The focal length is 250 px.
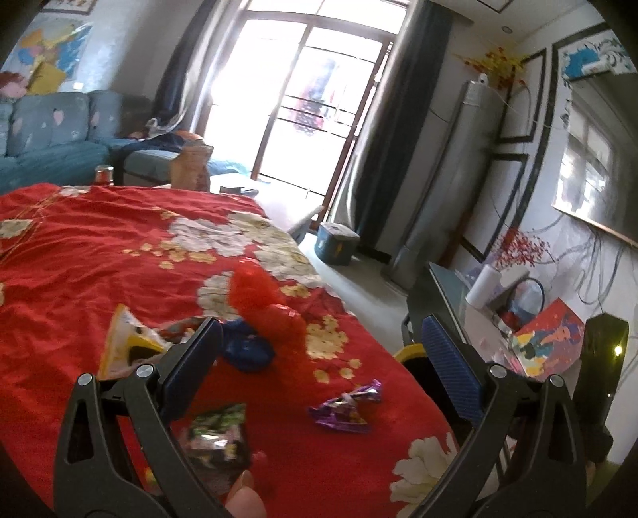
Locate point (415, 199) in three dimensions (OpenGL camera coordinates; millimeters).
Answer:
(826, 460, -1941)

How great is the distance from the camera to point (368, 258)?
86.17 inches

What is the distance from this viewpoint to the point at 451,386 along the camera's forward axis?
0.074 meters

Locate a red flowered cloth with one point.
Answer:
[79, 254]

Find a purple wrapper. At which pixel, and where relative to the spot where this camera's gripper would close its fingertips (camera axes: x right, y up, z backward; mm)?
(344,410), offset (25, -114, -68)

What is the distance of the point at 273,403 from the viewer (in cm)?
19.5

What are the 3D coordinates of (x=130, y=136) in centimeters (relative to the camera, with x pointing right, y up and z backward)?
(-193.3, 120.3, -175.1)

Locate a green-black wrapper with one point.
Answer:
(216, 434)

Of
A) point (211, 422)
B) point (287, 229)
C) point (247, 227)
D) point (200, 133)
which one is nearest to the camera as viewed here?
point (211, 422)

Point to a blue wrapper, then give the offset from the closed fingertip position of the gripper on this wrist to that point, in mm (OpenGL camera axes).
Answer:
(246, 350), offset (-69, -58, -87)

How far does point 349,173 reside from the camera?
195.0 centimetres

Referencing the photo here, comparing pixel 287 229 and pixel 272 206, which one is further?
pixel 272 206

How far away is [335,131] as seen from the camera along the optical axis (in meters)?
2.124

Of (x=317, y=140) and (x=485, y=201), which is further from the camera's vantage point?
(x=317, y=140)

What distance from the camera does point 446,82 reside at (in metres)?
1.496

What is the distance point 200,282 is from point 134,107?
286.1 centimetres

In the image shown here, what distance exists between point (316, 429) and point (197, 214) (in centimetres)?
47.8

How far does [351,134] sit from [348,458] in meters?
2.298

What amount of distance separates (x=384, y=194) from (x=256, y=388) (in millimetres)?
1908

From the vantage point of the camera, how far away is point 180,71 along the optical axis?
1.632 meters

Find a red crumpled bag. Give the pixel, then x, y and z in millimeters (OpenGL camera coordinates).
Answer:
(263, 303), at (-50, -45, -217)

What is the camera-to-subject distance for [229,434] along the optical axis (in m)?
0.128

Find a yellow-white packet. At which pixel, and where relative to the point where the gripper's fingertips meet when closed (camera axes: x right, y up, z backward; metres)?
[123,342], offset (-0.171, -0.043, -0.023)
